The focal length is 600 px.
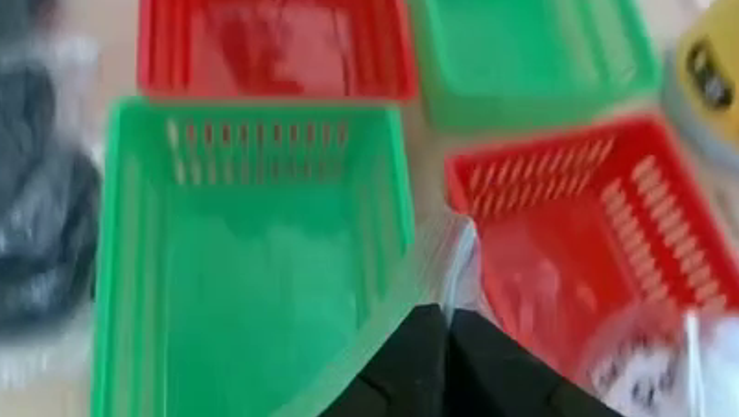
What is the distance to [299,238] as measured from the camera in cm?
28.1

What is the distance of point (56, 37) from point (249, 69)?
0.314 feet

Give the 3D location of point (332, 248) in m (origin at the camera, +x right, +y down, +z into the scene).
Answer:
(-0.017, 0.019, 0.282)

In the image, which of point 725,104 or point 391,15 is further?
point 725,104

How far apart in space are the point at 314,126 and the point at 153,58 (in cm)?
7.1

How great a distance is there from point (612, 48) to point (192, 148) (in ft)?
0.73

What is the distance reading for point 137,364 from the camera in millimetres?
225

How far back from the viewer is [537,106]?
0.28 m

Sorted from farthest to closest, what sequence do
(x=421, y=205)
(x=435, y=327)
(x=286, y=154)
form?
(x=421, y=205) > (x=286, y=154) > (x=435, y=327)

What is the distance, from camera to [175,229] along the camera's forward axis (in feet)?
0.89

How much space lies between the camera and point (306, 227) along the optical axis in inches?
11.16

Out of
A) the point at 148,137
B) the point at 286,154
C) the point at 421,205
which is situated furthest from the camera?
the point at 421,205

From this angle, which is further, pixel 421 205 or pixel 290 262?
pixel 421 205

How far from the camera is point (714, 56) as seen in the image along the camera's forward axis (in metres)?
0.31

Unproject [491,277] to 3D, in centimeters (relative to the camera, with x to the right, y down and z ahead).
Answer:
(5.9, 3.4, 29.0)

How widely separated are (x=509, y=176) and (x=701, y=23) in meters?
0.16

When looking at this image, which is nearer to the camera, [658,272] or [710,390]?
[710,390]

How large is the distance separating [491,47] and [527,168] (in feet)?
0.35

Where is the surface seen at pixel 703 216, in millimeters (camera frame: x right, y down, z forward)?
(147, 4, 258)

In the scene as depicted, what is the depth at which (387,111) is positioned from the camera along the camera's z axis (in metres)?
0.25

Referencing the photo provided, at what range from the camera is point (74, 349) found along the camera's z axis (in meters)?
0.25

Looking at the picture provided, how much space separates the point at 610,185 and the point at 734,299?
0.267 feet

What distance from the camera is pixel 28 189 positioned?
25.6cm
